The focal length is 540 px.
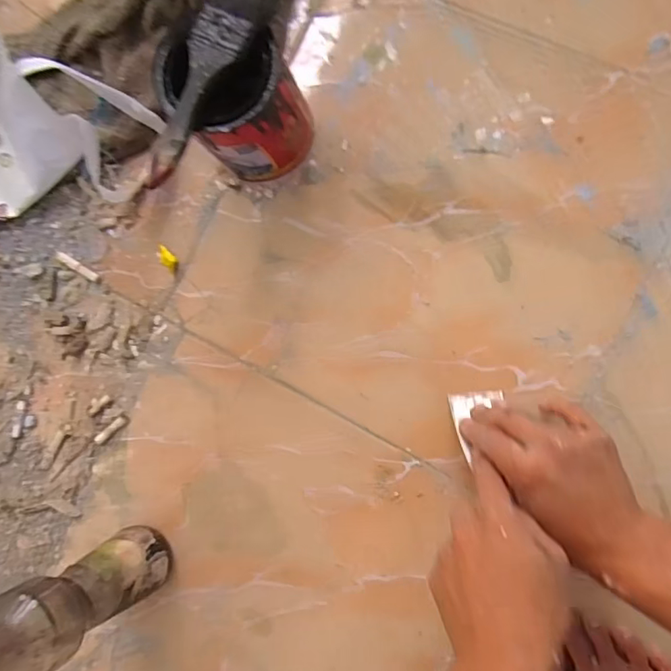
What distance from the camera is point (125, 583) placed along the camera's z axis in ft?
1.544

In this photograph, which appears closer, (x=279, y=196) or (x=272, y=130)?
(x=272, y=130)

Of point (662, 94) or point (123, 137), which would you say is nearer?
point (662, 94)

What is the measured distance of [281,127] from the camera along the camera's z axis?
1.534 feet

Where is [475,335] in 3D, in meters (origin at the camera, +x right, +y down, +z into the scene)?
(0.131, 0.000, 0.500)

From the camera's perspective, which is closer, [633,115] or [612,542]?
[612,542]

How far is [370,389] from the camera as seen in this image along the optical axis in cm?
51.7

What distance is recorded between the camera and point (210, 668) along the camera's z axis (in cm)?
53.2

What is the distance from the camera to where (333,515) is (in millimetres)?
514

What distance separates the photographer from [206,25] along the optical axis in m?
0.421

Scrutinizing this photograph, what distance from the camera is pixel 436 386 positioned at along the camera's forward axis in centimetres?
50.2

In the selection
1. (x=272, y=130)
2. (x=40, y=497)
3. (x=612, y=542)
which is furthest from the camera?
(x=40, y=497)

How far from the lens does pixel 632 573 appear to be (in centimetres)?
35.7

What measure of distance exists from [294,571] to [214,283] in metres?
0.294

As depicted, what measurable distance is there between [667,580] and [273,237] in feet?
1.408

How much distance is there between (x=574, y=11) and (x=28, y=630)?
682 millimetres

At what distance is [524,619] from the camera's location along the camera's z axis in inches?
13.28

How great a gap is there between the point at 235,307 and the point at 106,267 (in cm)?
15.1

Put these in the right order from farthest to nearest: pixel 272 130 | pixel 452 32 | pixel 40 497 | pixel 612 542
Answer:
pixel 40 497 > pixel 452 32 > pixel 272 130 > pixel 612 542

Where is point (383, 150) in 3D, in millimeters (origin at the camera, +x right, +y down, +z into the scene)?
(47, -181, 527)

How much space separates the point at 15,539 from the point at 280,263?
40.8 cm

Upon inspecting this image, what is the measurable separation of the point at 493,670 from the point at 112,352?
1.484 feet

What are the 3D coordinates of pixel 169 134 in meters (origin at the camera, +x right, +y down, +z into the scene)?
(-0.129, -0.157, 0.426)
